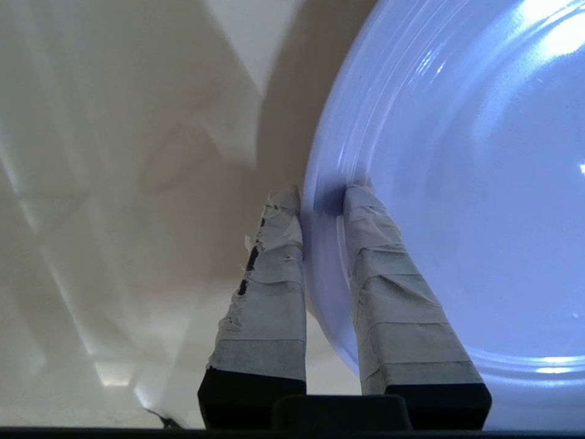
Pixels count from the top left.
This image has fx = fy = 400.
Camera-to-plate @ <507, 182> range?
Answer:
5.6 inches.
Is distance camera to the spot at pixel <534, 231> smaller than 4 inches?
Answer:
No.
How far does the spot at pixel <577, 335> lie from the point of view of this shot?
Answer:
6.6 inches.
Distance of the spot at pixel <433, 271> from the lens?
Answer:
6.2 inches.
Measure how far the spot at pixel <284, 102> and the plate @ <507, 182> are from each other.
Answer:
3.4 inches.
Tell me the distance from the camera to the spot at pixel <284, 102>.
Answer:
4.4 inches.
What is the depth value of the spot at pixel <515, 358>?
Answer:
6.8 inches.
Need depth of the spot at pixel <582, 267> from the camera.
Answer:
6.1 inches.
